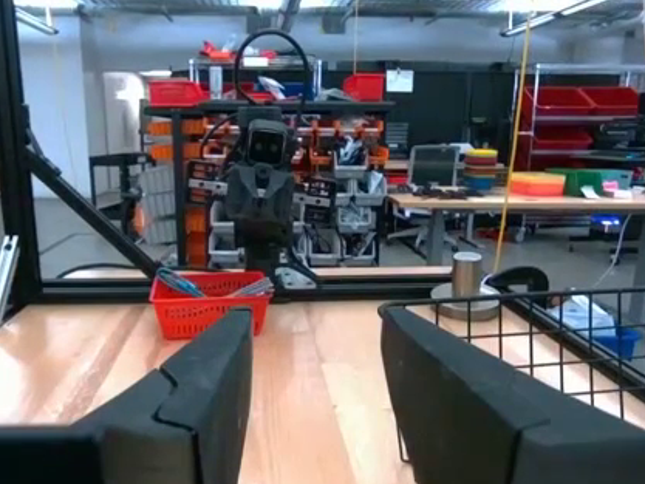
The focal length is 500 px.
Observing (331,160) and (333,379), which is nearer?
(333,379)

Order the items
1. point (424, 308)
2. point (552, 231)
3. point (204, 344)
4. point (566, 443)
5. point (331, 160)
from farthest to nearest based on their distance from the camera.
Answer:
point (552, 231) > point (331, 160) > point (424, 308) > point (204, 344) > point (566, 443)

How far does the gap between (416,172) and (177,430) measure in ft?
16.058

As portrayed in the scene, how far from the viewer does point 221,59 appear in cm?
303.1

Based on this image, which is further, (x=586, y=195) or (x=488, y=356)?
(x=586, y=195)

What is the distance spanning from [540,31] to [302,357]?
230.19 inches

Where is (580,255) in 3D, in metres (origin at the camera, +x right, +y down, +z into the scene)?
(2.082, 0.114, 4.287)

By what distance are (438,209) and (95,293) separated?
196.6 cm

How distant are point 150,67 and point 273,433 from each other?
539.5 centimetres

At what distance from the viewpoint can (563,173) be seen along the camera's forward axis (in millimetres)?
2792

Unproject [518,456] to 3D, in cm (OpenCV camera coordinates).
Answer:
(2.2, 2.5, 6.0)

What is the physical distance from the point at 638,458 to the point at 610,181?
3.152 metres

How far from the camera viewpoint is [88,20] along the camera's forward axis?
4.911 metres

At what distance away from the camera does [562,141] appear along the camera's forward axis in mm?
4925

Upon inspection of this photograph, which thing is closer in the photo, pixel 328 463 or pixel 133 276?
pixel 328 463

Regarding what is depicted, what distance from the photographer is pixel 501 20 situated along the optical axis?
5393 millimetres

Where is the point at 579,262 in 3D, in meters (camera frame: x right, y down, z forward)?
(1.992, 0.158, 4.126)

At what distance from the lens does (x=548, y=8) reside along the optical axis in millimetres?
5294

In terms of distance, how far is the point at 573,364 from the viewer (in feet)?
1.950

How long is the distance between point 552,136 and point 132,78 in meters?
4.247

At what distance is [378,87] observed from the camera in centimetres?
248.1

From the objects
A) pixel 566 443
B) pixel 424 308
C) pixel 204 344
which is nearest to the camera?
pixel 566 443

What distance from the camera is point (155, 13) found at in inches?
195.77
